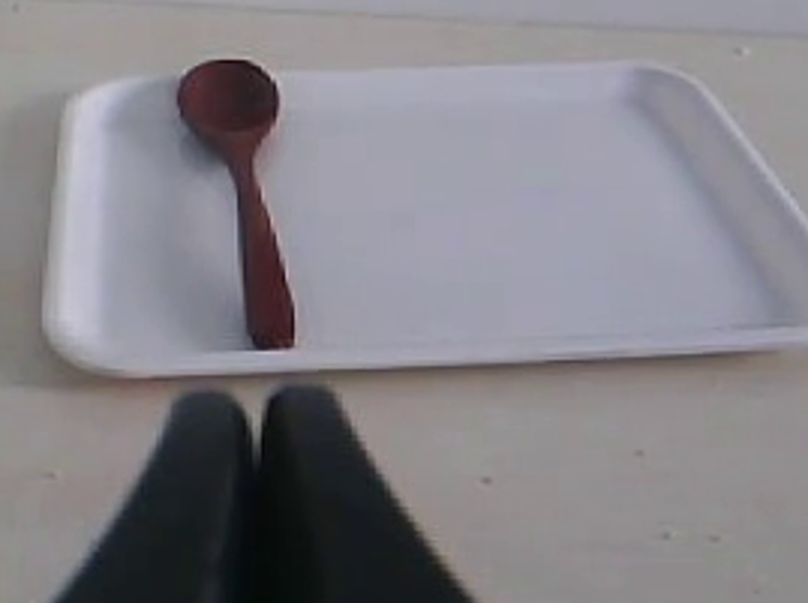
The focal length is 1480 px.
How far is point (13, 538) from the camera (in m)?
0.399
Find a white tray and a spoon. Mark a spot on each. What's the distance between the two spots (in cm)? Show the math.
White tray: at (581, 208), depth ≈ 54.4 cm
Spoon: at (226, 100), depth ≈ 59.4 cm
Offset in the image plane ≈ 13.7 cm
Depth offset = 59.4 − 54.4 = 5.0 cm
Total distance = √(offset in the image plane² + depth offset²) = √(13.7² + 5.0²) = 14.6 cm
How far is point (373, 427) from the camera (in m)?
0.438
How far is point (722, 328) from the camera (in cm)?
48.1
